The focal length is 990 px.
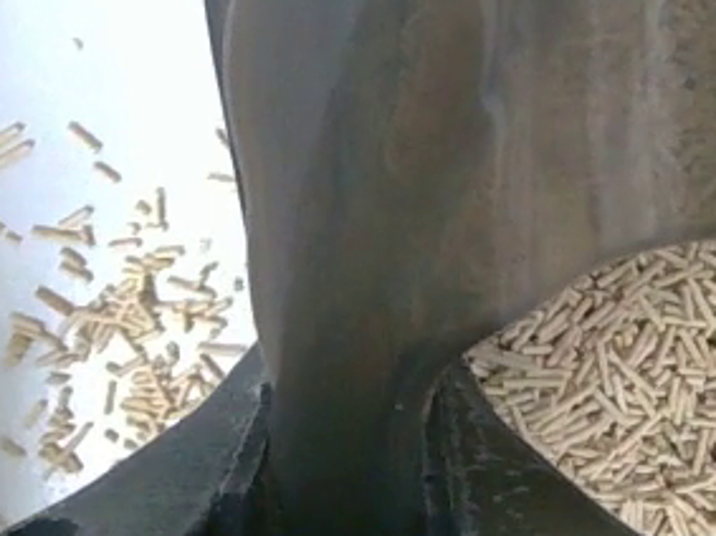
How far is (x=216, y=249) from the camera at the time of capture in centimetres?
18.0

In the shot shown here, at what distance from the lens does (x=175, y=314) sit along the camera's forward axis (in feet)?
0.607

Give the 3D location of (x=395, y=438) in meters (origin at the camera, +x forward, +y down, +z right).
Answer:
(0.113, 0.019, 0.004)

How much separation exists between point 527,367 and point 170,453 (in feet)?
0.257

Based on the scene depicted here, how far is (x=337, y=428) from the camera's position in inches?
4.39

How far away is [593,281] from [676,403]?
0.99 inches

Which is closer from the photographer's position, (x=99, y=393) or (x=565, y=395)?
(x=565, y=395)

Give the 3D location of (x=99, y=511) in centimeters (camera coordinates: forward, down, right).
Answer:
(8.6, 2.1, -2.2)

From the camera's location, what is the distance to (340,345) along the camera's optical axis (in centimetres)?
11.1

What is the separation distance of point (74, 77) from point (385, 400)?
0.091 meters

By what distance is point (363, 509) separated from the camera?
0.112 m

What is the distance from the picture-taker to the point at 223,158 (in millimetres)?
174

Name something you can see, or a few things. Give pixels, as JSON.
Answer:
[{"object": "litter scoop", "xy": [464, 79]}]

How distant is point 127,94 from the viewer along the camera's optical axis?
17.1cm

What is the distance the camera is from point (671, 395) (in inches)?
6.47

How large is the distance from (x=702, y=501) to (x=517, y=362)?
0.040 metres
